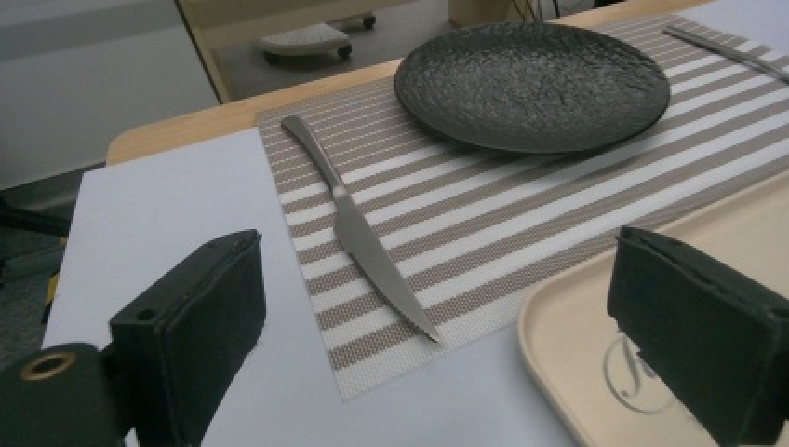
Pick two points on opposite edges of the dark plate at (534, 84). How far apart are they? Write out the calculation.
Actual size ≈ 20.2 cm
Edges: (395, 87), (668, 87)
Size in pixels = 668 - 395 = 273 px
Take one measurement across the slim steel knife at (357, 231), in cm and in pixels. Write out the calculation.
Actual size ≈ 2.1 cm
Edges: (339, 243), (369, 224)
Size in pixels = sqrt((369 - 339)^2 + (243 - 224)^2) = 36 px
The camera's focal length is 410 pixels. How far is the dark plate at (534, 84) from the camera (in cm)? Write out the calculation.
Distance from the camera = focal length * actual size / size in pixels = 410 * 20.2 / 273 = 30.3 cm
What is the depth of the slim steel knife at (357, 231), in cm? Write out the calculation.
Distance from the camera = focal length * actual size / size in pixels = 410 * 2.1 / 36 = 23.9 cm
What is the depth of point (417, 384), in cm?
18.1
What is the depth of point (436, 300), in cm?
21.0
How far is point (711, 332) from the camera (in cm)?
6.9
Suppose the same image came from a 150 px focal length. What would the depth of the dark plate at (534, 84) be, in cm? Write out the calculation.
Distance from the camera = focal length * actual size / size in pixels = 150 * 20.2 / 273 = 11.1 cm
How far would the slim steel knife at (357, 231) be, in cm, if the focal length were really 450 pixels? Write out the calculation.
Distance from the camera = focal length * actual size / size in pixels = 450 * 2.1 / 36 = 26.2 cm
